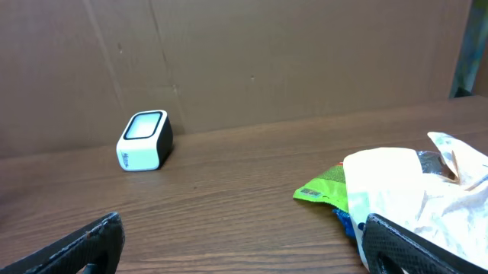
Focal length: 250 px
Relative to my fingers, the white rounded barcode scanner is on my left.
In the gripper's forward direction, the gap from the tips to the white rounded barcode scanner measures 365 millimetres.
